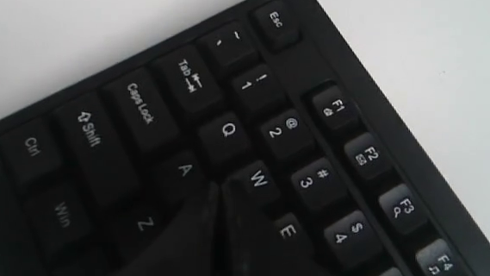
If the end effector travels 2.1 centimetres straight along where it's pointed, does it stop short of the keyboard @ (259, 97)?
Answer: yes
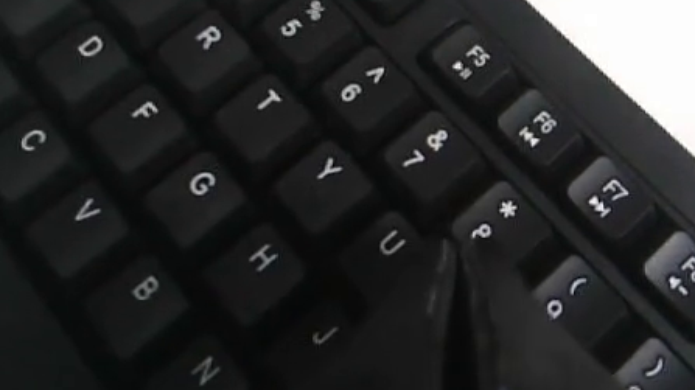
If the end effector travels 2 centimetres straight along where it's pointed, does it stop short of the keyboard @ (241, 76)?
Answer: yes
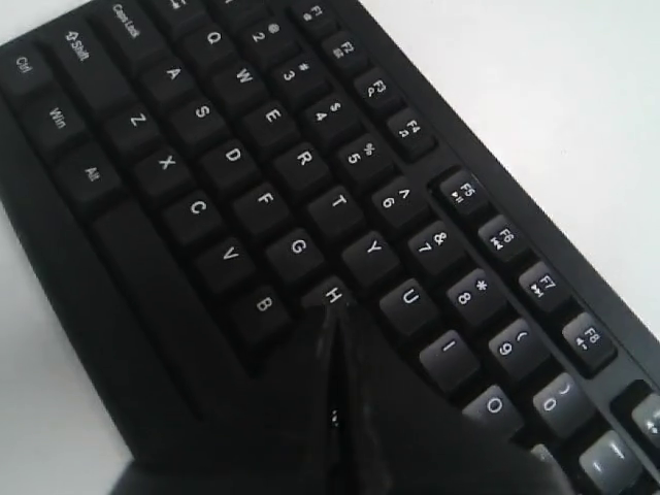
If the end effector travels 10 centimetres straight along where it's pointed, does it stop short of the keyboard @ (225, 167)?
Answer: no
